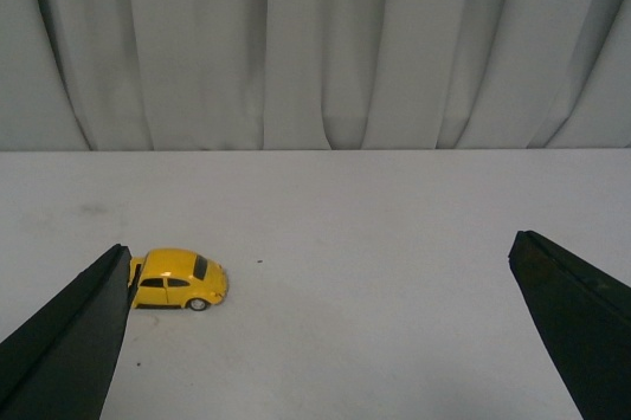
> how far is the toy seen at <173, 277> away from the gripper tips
28.9 cm.
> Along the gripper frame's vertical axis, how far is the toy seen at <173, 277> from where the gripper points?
Down 20.5 cm.
